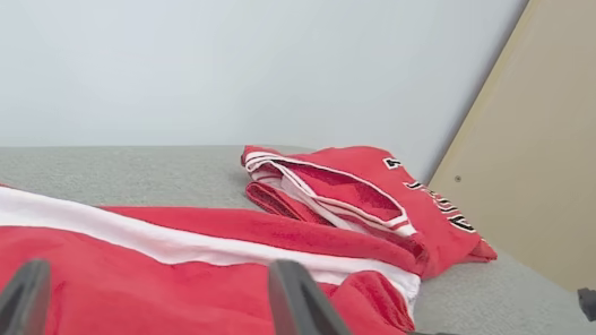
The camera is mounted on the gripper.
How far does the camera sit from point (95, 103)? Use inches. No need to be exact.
24
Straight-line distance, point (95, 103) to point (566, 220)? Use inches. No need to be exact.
36
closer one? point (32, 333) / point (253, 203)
point (32, 333)
